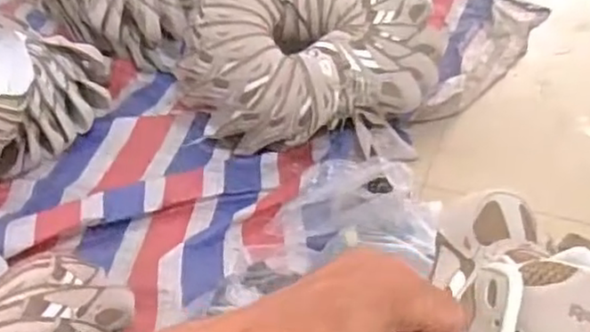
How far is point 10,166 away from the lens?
1.372 metres

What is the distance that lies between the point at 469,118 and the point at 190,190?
2.528 ft

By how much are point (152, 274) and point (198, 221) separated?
170 millimetres

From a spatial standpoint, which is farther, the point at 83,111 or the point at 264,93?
the point at 83,111

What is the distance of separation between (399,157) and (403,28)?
10.80 inches

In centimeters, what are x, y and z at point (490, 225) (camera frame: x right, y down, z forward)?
(17.0, 5.3, 56.8)

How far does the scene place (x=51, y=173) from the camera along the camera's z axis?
1.409 m

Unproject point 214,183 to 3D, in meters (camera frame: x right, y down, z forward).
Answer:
(-0.167, 0.041, 1.371)

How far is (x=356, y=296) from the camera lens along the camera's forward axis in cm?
24.2

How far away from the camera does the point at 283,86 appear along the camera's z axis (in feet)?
4.396

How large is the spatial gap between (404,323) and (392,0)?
137.1 cm

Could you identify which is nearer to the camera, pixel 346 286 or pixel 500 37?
pixel 346 286

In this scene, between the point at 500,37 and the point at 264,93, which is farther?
the point at 500,37

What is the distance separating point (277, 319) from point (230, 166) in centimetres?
119.9

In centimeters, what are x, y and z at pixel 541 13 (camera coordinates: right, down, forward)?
(79.2, -47.7, 219.3)

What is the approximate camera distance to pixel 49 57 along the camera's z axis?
5.036ft

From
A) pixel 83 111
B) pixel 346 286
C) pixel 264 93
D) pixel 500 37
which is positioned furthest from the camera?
pixel 500 37

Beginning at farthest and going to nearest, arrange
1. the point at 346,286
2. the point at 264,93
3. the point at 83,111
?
1. the point at 83,111
2. the point at 264,93
3. the point at 346,286

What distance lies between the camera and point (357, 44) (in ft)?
4.793

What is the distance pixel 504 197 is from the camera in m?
0.586

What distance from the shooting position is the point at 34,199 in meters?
1.320

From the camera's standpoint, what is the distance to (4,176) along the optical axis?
137.3 centimetres

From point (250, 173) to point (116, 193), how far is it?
0.281 metres
